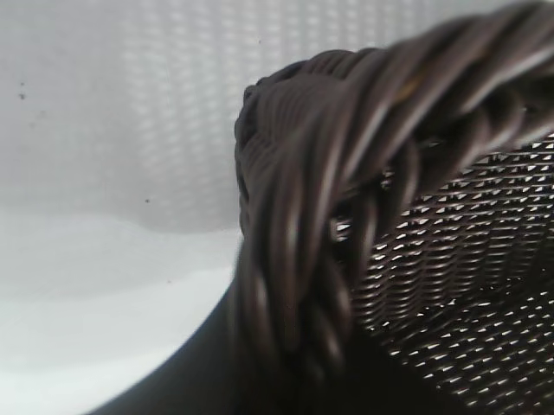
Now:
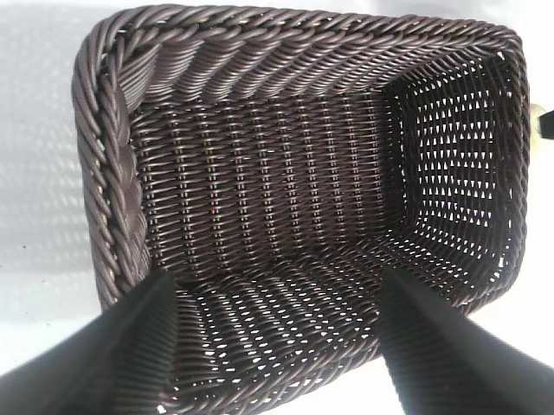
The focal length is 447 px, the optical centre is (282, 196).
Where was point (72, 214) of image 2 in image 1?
[203, 160]
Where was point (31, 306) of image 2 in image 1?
[156, 255]
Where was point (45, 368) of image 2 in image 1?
on the gripper
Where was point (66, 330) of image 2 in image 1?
[189, 280]
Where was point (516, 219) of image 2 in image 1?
out of view
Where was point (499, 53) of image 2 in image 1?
out of view
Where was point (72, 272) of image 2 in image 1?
[198, 223]
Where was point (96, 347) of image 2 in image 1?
on the gripper
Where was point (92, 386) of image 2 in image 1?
on the gripper
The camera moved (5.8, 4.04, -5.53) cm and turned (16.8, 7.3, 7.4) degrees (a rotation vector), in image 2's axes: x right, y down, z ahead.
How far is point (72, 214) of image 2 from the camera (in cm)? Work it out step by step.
Match in image 1: (203, 160)
Lens distortion: small
With the camera's turn undone = (203, 160) rotated by (-16.8, -7.3, -7.4) degrees = (144, 309)
Parallax in y = 309 − 214 = 95 px
Pixels from centre = 309 − 196 = 113 px
Depth = (focal length × move down − pixels from centre × move ahead) / parallax = (447 × 4.04 − 113 × (-5.53)) / 95 = (1805.88 − (-624.89)) / 95 = 2430.77 / 95 = 25.6 cm
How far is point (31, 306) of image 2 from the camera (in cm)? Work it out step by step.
Match in image 1: (156, 255)
Lens distortion: small
With the camera's turn undone = (156, 255) rotated by (-16.8, -7.3, -7.4) degrees = (95, 427)
Parallax in y = 427 − 306 = 121 px
Pixels from centre = 427 − 196 = 231 px
Depth = (focal length × move down − pixels from centre × move ahead) / parallax = (447 × 4.04 − 231 × (-5.53)) / 121 = (1805.88 − (-1277.43)) / 121 = 3083.31 / 121 = 25.5 cm
